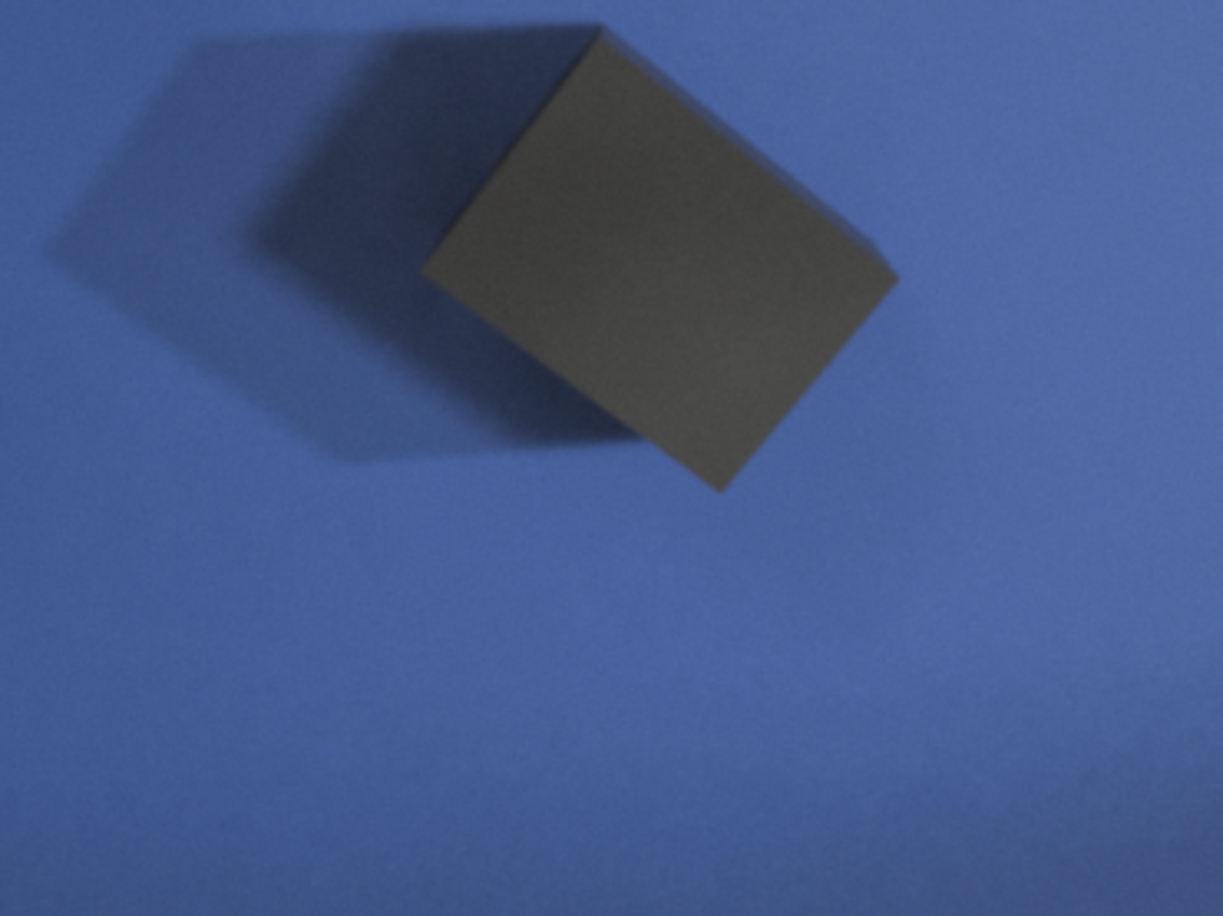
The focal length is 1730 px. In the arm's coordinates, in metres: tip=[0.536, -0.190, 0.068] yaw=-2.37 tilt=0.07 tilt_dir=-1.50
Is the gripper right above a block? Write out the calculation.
Block: at (659, 262)
Going straight down, the gripper lands at: (580, 344)
Error right in the image ~ 0.010 m
Error up in the image ~ 0.018 m
Image right, in the arm's axes = (cos(yaw), sin(yaw)) = (cos(-2.37), sin(-2.37)) = (-0.717, -0.697)
Image up, in the arm's axes = (-sin(yaw), cos(yaw)) = (0.697, -0.717)
Move = error right * image right + error up * image up = 0.010 * (-0.717, -0.697) + 0.018 * (0.697, -0.717) = (0.005, -0.020) m
New position = tip + move = (0.536, -0.190) + (0.005, -0.020) = (0.541, -0.210) m
Length of the move = sqrt(0.005**2 + (-0.020)**2) = 0.021 m
Lined up (within 0.02 m)? 0.021 >= 0.02, so no
